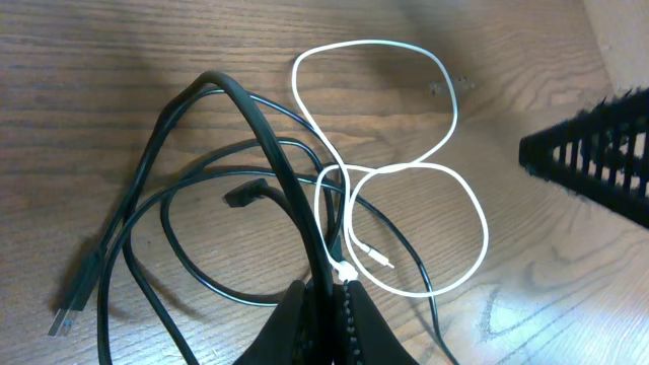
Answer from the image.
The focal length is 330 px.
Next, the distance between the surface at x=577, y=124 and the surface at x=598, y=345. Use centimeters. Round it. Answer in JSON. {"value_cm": 45}
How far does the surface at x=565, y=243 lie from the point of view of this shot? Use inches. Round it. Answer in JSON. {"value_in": 17}
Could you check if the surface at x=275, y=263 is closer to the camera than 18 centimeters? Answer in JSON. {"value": false}
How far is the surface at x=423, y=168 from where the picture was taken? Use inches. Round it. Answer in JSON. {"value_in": 13}
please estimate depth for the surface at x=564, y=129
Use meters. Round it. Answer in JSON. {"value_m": 0.15}
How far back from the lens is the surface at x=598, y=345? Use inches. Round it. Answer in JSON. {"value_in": 17}
